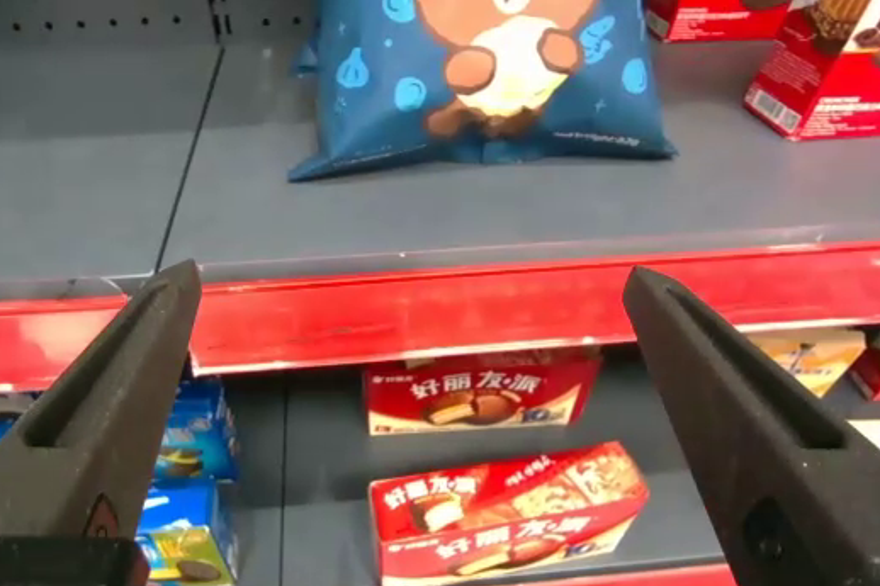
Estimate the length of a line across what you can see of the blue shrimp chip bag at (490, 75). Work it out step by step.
Physical size: about 17.0 cm
Opposite edges: (317, 86), (650, 66)
Apparent size = sqrt((650 - 317)^2 + (86 - 66)^2) = 334 px
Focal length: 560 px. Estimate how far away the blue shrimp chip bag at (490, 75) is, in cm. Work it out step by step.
Distance = focal length * physical size / apparent size = 560 * 17.0 / 334 = 28.5 cm
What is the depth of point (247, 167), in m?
0.317
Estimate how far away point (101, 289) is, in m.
0.247
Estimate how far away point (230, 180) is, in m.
0.306
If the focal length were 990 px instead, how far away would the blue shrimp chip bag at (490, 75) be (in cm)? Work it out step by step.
Distance = focal length * physical size / apparent size = 990 * 17.0 / 334 = 50.4 cm
